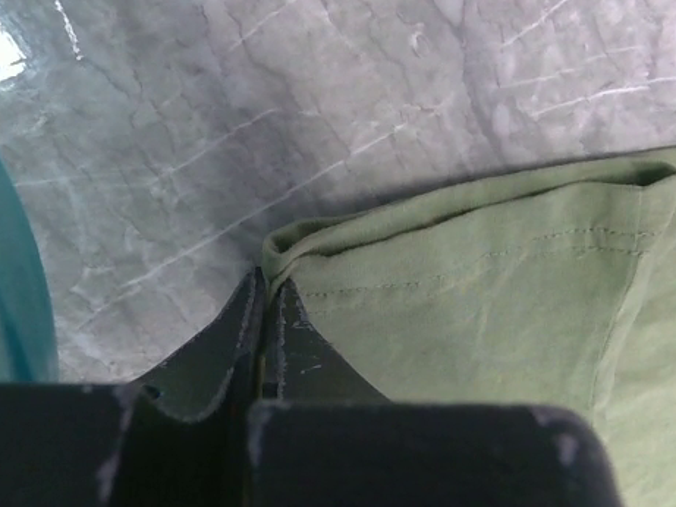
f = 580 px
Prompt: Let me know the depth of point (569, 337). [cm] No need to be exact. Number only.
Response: 21

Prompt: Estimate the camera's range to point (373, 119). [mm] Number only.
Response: 151

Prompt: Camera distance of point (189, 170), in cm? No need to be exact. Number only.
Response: 14

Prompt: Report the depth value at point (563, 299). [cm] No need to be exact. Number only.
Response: 20

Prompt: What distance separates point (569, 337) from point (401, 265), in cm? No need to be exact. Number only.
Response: 8

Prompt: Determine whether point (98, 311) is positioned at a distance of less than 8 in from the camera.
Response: yes

